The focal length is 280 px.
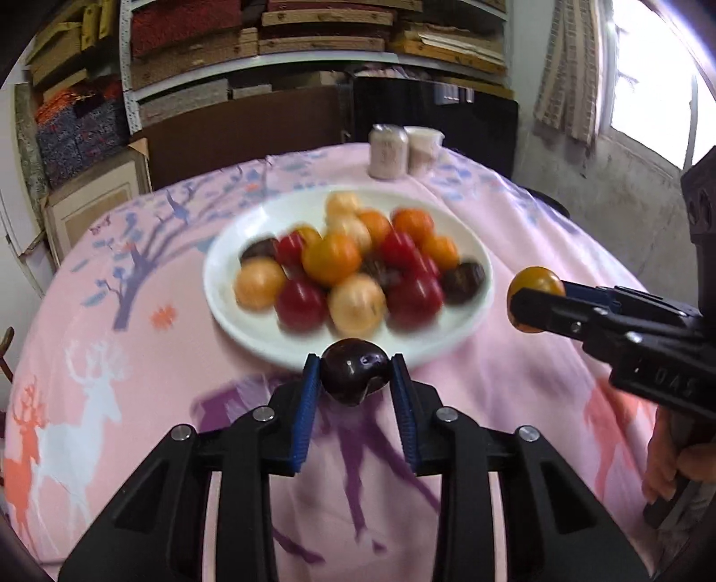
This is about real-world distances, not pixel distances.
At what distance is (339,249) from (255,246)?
99mm

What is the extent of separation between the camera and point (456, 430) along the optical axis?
2.72 inches

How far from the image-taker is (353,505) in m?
0.12

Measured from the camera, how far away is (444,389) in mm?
176

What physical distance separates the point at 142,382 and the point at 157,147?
3.536 ft

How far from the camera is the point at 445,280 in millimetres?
214

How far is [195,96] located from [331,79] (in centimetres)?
58.9

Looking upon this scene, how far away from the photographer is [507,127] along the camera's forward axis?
1.12m

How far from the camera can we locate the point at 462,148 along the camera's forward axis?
3.753 feet

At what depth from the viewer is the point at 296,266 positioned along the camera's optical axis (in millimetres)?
218

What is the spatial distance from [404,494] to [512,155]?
1.68m

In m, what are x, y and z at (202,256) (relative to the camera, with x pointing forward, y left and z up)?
(0.280, 0.174, 0.044)

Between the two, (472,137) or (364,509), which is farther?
(472,137)

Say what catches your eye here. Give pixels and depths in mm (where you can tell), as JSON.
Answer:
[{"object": "white plate", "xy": [223, 287], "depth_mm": 208}, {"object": "dark plum", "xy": [354, 376], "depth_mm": 109}, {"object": "pink deer-print tablecloth", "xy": [111, 339]}]

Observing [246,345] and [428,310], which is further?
[428,310]

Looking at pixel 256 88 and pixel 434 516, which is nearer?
pixel 434 516

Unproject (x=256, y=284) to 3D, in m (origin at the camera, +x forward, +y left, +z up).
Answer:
(0.201, 0.074, 0.008)

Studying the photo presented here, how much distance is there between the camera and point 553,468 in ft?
0.16
